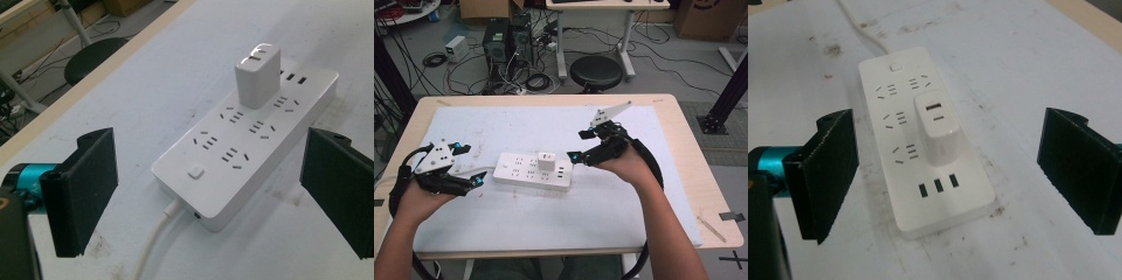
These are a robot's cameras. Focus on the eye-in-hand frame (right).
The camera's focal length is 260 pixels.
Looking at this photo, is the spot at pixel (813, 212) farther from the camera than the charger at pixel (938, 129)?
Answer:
No
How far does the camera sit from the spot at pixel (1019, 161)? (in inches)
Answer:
That's 10.5 in.
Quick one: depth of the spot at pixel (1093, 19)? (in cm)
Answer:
About 39.7 cm from the camera.
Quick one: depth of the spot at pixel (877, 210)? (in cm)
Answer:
I'd say 24.6 cm.
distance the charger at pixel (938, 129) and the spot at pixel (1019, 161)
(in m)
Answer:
approx 0.112 m
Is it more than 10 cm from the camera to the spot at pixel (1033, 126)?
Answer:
Yes
